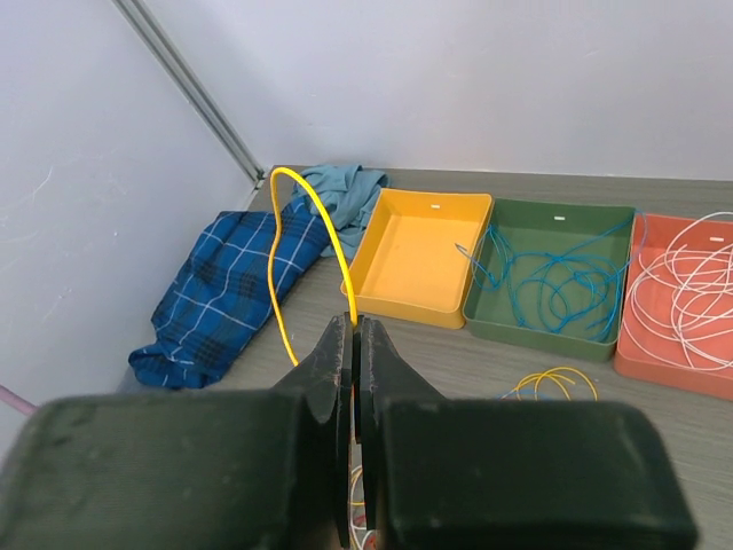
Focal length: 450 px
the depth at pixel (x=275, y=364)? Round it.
about 70 cm

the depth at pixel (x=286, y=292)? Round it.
about 75 cm

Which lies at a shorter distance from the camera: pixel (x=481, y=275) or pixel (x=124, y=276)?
pixel (x=481, y=275)

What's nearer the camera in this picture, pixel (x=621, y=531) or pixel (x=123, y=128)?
pixel (x=621, y=531)

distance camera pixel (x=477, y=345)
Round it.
about 61 cm

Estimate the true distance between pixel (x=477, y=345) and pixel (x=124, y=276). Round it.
about 61 cm

